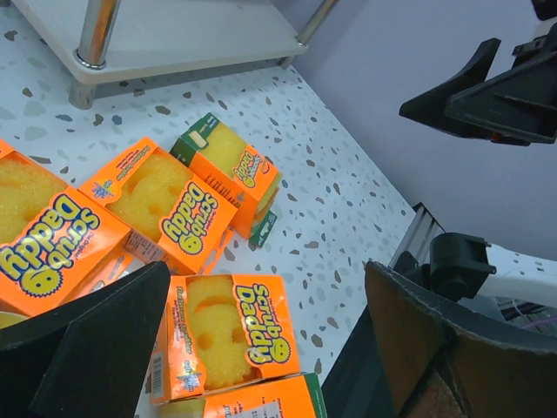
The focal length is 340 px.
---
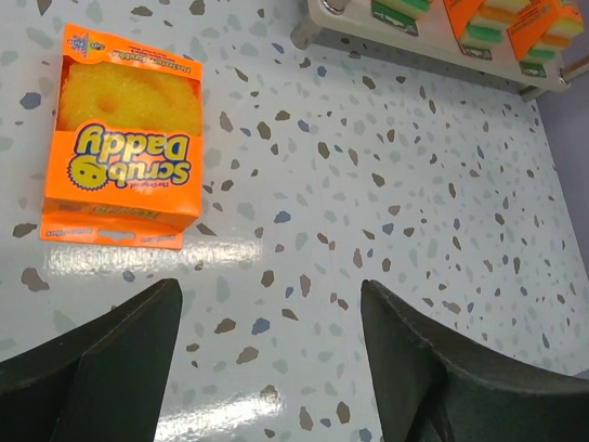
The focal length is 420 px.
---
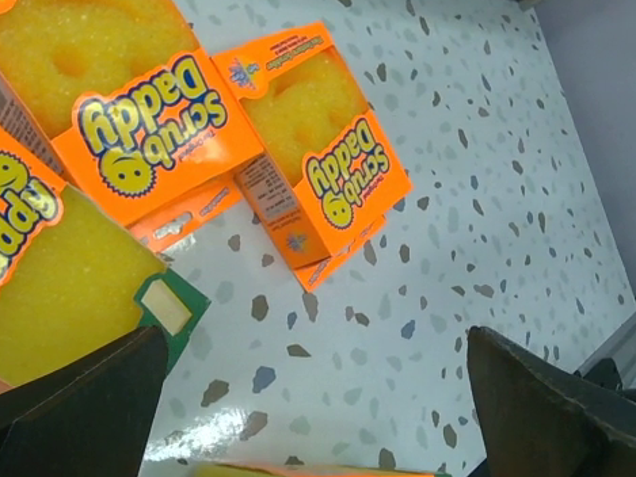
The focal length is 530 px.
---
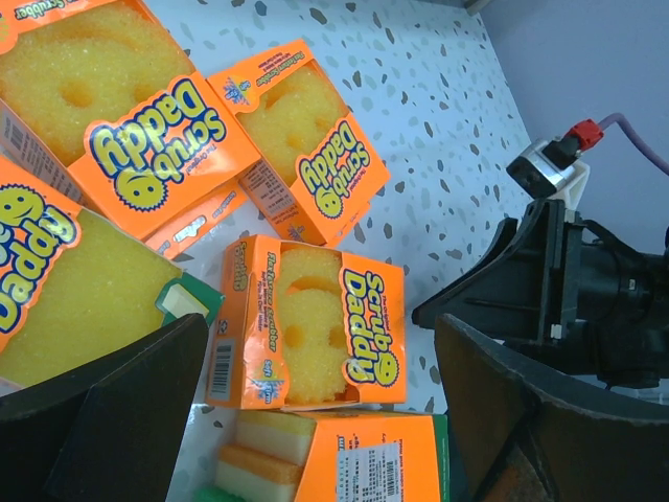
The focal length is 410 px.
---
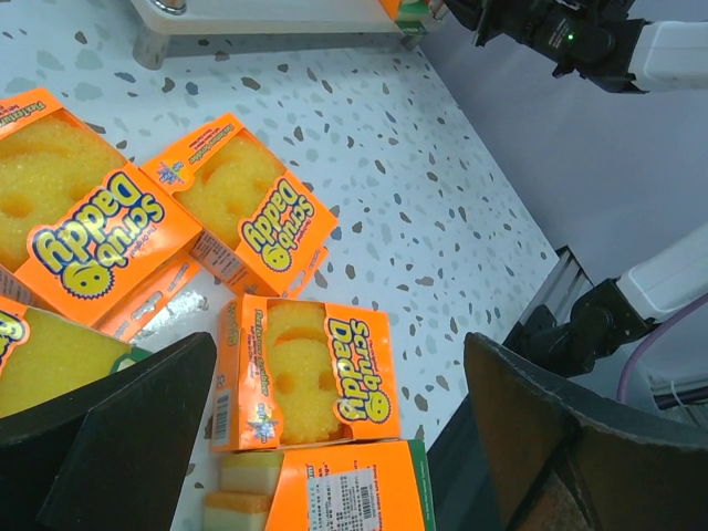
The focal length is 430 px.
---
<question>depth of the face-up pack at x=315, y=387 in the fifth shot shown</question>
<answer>The picture puts the face-up pack at x=315, y=387 in the fifth shot shown at a depth of 31.0 cm.</answer>
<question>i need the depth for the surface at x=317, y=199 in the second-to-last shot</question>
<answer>Along the camera's viewing axis, the surface at x=317, y=199 in the second-to-last shot is 28.8 cm out.</answer>
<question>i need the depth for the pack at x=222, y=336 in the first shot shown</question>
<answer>Seen from the camera, the pack at x=222, y=336 in the first shot shown lies at a depth of 31.4 cm.</answer>
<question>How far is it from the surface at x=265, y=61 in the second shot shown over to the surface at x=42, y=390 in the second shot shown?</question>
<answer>Straight-line distance, the surface at x=265, y=61 in the second shot shown to the surface at x=42, y=390 in the second shot shown: 42.0 cm.</answer>
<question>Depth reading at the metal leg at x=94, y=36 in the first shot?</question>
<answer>Measured from the camera, the metal leg at x=94, y=36 in the first shot is 32.5 cm away.</answer>
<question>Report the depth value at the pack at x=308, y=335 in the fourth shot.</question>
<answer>The estimated depth of the pack at x=308, y=335 in the fourth shot from the camera is 25.9 cm.</answer>
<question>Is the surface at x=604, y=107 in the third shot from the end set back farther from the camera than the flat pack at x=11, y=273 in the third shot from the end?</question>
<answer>Yes.</answer>
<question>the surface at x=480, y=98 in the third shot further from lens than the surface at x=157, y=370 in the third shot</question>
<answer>Yes.</answer>
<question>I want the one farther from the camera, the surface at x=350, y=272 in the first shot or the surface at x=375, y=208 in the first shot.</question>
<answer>Of the surface at x=350, y=272 in the first shot and the surface at x=375, y=208 in the first shot, the more distant from the viewpoint is the surface at x=375, y=208 in the first shot.</answer>
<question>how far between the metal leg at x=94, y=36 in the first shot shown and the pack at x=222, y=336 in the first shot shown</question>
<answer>The real-world distance between the metal leg at x=94, y=36 in the first shot shown and the pack at x=222, y=336 in the first shot shown is approximately 31.3 cm.</answer>
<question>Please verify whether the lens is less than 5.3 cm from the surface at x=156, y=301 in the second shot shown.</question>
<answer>No.</answer>
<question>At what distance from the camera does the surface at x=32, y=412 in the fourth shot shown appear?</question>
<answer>The camera is separated from the surface at x=32, y=412 in the fourth shot shown by 6.6 cm.</answer>
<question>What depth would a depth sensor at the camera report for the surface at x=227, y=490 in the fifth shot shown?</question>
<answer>The camera's distance to the surface at x=227, y=490 in the fifth shot shown comes out to 26.3 cm.</answer>
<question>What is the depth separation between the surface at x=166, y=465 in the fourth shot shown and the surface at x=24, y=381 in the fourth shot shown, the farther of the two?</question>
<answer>The depth gap between the surface at x=166, y=465 in the fourth shot shown and the farther surface at x=24, y=381 in the fourth shot shown is 3.2 cm.</answer>
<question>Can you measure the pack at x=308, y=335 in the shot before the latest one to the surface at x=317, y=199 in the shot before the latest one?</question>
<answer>Taking depth into account, the pack at x=308, y=335 in the shot before the latest one and the surface at x=317, y=199 in the shot before the latest one are 9.5 cm apart.</answer>
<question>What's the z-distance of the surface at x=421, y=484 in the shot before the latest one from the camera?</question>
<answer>The estimated depth of the surface at x=421, y=484 in the shot before the latest one from the camera is 24.6 cm.</answer>
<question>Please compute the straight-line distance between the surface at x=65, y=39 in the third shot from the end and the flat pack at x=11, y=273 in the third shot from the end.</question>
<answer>A string stretched from the surface at x=65, y=39 in the third shot from the end to the flat pack at x=11, y=273 in the third shot from the end would measure 11.9 cm.</answer>
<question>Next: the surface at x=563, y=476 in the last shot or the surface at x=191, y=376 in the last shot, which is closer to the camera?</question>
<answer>The surface at x=563, y=476 in the last shot and the surface at x=191, y=376 in the last shot differ in depth, and the closer of them is the surface at x=563, y=476 in the last shot.</answer>
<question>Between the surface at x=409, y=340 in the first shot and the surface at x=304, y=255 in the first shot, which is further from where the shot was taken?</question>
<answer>Depth comparison of the surface at x=304, y=255 in the first shot and the surface at x=409, y=340 in the first shot: the farther is the surface at x=304, y=255 in the first shot.</answer>
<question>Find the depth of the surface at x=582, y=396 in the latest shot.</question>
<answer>From the lens, the surface at x=582, y=396 in the latest shot is about 8.9 cm away.</answer>
